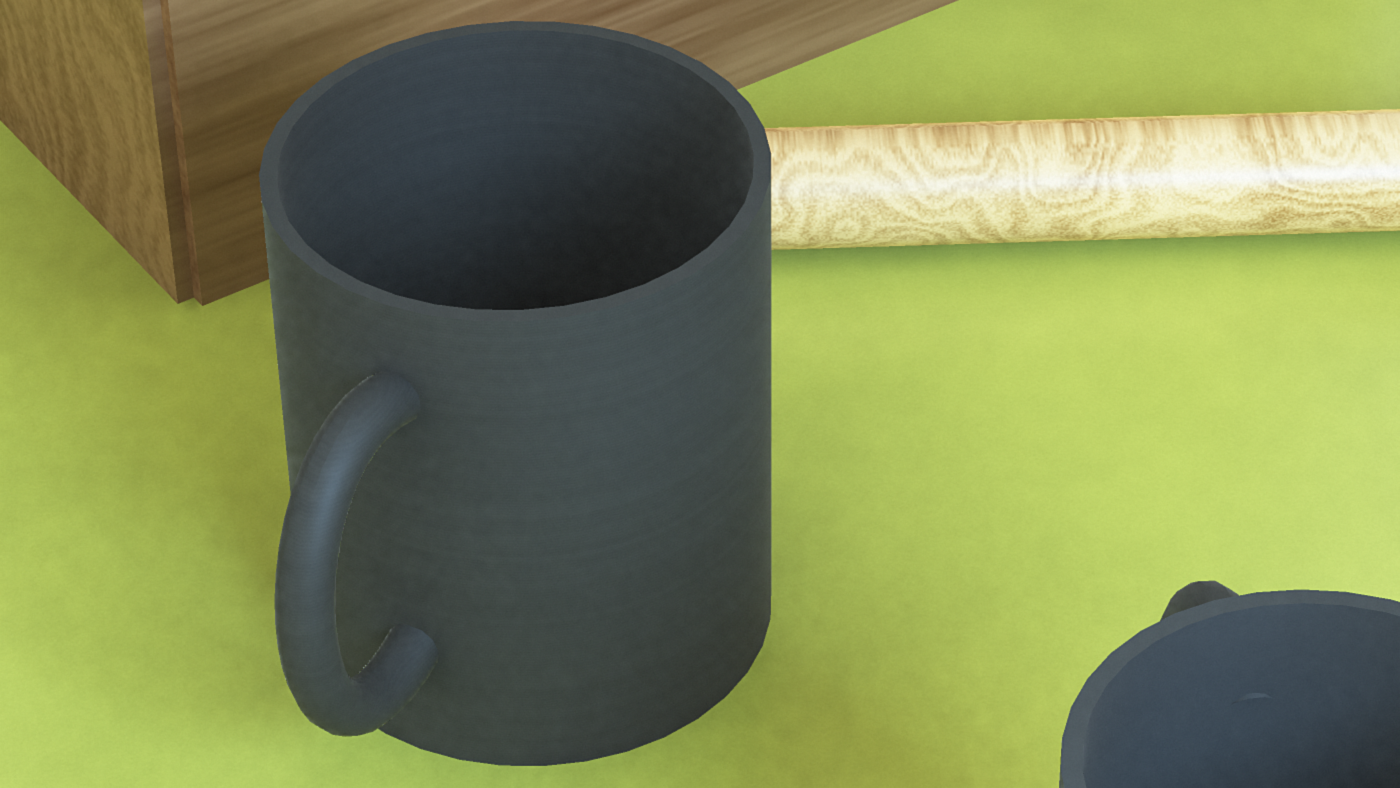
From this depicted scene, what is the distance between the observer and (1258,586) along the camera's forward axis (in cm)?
75.4

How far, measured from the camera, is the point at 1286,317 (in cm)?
81.7

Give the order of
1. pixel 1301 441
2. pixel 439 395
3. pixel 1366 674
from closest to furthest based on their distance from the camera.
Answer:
1. pixel 1366 674
2. pixel 439 395
3. pixel 1301 441

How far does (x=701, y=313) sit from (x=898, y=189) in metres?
0.15

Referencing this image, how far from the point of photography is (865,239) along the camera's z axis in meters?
0.83

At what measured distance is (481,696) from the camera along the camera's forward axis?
0.71 metres

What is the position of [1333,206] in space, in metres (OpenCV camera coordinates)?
(0.129, -0.038, 0.823)

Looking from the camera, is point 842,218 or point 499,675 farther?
point 842,218

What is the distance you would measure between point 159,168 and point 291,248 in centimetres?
14.0

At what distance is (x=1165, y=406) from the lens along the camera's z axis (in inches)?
31.33

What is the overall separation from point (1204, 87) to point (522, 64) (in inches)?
8.26

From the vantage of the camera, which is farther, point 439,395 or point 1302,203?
point 1302,203

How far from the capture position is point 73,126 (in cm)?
83.8

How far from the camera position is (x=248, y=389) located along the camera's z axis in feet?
2.63

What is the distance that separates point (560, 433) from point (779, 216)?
159 mm

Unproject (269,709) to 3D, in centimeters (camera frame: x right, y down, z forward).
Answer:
(-7.8, 5.7, 73.1)

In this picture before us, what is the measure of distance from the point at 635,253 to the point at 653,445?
7.4cm

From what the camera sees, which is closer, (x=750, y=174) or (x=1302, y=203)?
(x=750, y=174)

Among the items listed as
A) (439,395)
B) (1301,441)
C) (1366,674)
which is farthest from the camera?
(1301,441)

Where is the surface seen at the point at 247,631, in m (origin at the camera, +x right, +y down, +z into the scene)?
(-0.084, 0.044, 0.748)

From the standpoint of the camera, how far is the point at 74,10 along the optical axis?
812mm

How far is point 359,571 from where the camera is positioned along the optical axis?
705mm

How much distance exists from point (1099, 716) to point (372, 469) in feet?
0.53
